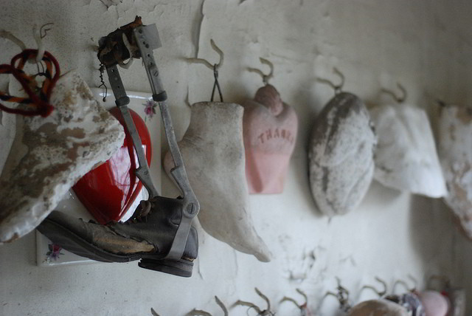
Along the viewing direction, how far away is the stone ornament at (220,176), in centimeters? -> roughly 103 cm
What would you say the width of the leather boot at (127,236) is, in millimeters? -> roughly 69 mm
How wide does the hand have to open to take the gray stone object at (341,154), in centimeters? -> roughly 10 cm
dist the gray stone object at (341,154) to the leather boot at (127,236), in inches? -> roughly 18 in
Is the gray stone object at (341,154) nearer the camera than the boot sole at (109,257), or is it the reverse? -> the boot sole
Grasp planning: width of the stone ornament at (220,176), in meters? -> roughly 0.10 m
